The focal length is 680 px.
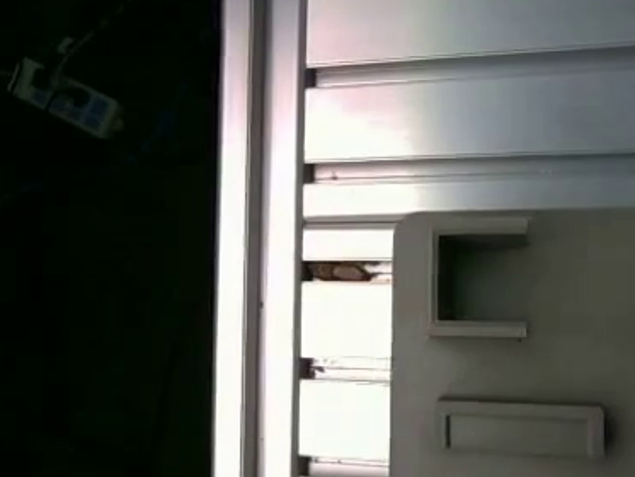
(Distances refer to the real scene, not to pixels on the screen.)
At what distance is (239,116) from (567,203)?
134 mm

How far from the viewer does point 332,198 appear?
27.5cm

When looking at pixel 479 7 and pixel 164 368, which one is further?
pixel 164 368

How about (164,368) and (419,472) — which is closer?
(419,472)

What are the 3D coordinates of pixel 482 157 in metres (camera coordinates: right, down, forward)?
(0.063, -0.030, 0.263)

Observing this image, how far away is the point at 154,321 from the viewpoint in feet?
3.545

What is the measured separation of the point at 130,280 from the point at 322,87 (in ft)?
2.900

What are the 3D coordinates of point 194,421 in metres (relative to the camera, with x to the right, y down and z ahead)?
(-0.194, 0.289, 1.041)

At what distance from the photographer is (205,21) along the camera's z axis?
113.4cm

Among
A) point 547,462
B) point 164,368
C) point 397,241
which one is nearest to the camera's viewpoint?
point 547,462

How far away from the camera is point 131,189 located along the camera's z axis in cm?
112.3

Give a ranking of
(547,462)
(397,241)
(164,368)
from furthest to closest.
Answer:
(164,368) → (397,241) → (547,462)

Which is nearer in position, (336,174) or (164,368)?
(336,174)

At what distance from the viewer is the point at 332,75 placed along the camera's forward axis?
0.283 meters

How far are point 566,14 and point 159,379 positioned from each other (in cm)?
92.8

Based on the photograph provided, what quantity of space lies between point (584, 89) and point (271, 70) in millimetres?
122

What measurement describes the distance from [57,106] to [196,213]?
0.325 m

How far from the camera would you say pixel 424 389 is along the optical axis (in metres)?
0.248

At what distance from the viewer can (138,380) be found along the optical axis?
42.22 inches

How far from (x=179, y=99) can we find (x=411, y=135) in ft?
2.994

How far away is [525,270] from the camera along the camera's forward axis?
248mm

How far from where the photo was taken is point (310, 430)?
26.5cm

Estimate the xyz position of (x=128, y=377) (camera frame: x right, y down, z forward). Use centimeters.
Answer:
(-30.8, 22.5, 107.7)
